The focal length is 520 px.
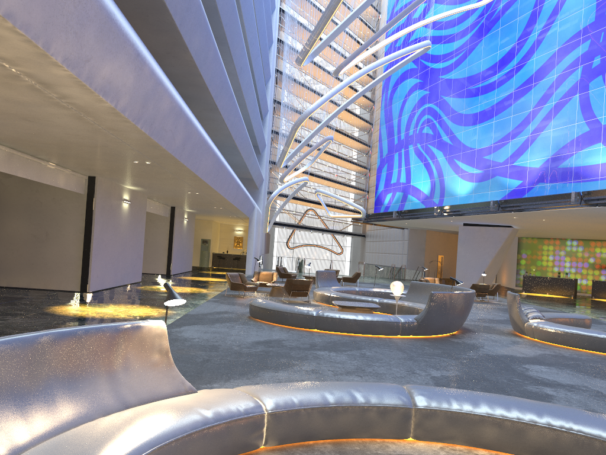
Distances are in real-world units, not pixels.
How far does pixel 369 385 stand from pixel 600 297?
3178cm

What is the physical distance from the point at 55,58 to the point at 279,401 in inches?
164

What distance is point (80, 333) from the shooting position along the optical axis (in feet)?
12.3

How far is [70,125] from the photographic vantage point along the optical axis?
28.3ft

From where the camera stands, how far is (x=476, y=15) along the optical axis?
30666mm

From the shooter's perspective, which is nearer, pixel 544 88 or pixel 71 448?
pixel 71 448

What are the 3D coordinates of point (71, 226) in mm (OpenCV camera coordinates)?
(-6819, -573, 15477)

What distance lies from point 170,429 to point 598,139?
77.0ft

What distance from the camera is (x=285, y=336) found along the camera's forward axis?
10.0m

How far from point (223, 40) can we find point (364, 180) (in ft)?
136

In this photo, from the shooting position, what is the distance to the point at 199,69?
1313 cm

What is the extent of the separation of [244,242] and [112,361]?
39425 mm

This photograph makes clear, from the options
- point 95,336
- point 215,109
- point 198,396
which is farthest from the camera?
point 215,109

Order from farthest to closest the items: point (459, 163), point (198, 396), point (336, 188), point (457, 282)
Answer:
point (336, 188) > point (459, 163) > point (457, 282) > point (198, 396)

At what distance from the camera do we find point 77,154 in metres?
11.7

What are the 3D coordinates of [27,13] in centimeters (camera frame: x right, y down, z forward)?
(-247, -208, 471)

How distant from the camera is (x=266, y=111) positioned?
37966 millimetres

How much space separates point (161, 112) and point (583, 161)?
19988mm

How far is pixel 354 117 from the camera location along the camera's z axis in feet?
188

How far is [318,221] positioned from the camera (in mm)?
51581

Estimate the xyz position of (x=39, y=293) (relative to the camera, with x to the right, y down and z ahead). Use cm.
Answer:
(-725, 132, 1445)

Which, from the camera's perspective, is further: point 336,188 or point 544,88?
point 336,188

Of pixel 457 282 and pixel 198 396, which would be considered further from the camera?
pixel 457 282
